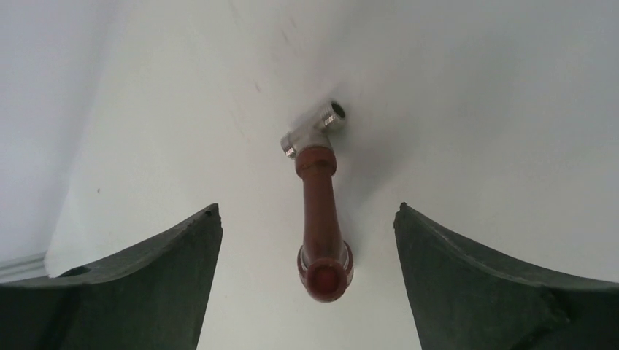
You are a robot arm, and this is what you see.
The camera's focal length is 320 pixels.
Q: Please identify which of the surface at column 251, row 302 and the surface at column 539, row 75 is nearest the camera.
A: The surface at column 539, row 75
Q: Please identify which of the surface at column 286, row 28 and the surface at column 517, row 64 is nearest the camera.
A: The surface at column 517, row 64
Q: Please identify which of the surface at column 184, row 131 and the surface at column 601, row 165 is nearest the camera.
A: The surface at column 601, row 165
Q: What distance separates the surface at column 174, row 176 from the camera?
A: 37.3cm
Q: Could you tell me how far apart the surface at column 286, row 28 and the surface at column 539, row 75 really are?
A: 17.9cm
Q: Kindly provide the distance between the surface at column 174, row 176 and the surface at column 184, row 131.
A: 5.7cm
